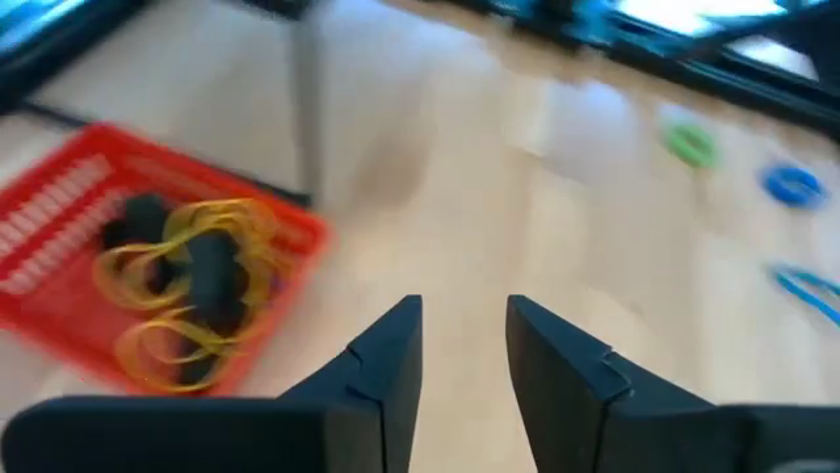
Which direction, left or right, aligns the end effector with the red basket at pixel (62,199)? left
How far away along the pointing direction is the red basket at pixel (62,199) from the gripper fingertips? ~12.9 cm
